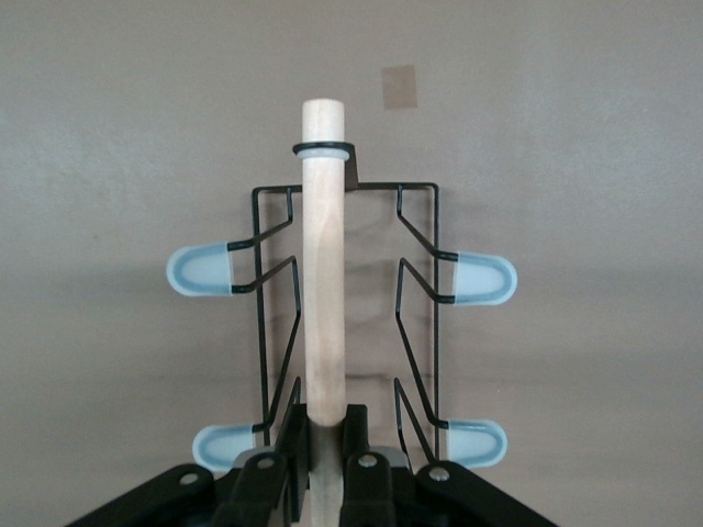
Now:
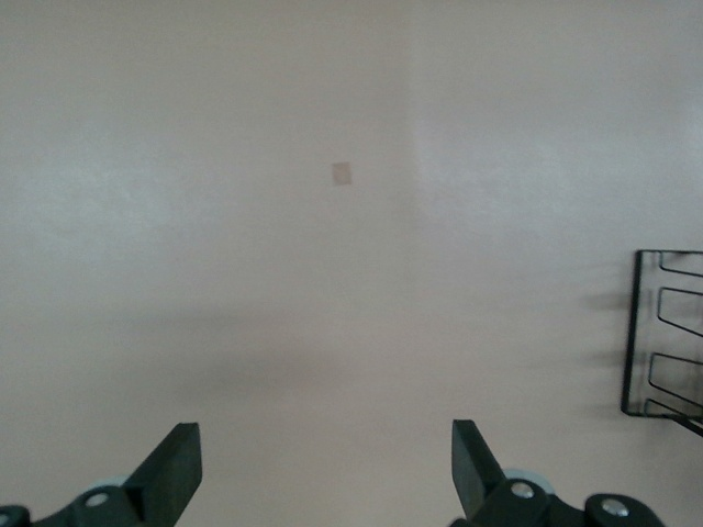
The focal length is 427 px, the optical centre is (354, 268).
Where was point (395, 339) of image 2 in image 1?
[483, 392]
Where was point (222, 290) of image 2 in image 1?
[175, 295]
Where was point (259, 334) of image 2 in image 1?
[241, 375]
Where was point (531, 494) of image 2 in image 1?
on the gripper
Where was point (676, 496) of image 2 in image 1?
out of view
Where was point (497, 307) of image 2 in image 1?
[667, 342]
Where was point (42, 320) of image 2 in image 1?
out of view
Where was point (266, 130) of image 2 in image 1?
out of view
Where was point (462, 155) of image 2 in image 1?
[629, 58]
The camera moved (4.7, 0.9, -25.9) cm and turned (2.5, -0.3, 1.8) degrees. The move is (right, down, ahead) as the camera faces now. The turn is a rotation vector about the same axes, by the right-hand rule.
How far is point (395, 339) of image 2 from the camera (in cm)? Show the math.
Match in image 1: (483, 392)
Lens distortion: small
With the camera's turn undone = (483, 392) rotated by (-2.5, 0.3, -1.8) degrees = (491, 408)
Parallax in x = 491 − 395 = 96 px
Pixels from centre = 491 − 354 = 137 px
Depth = (focal length × move right − pixels from centre × move ahead) / parallax = (427 × 4.7 − 137 × (-25.9)) / 96 = (2006.9 − (-3548.3)) / 96 = 5555.2 / 96 = 57.9 cm
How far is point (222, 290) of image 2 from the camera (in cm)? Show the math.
Match in image 1: (175, 295)
Lens distortion: small
With the camera's turn undone = (175, 295) rotated by (-2.5, 0.3, -1.8) degrees = (178, 319)
Parallax in x = 178 − 222 = -44 px
Pixels from centre = 178 − 354 = -176 px
Depth = (focal length × move right − pixels from centre × move ahead) / parallax = (427 × 4.7 − (-176) × (-25.9)) / (-44) = (2006.9 − 4558.4) / (-44) = -2551.5 / (-44) = 58.0 cm
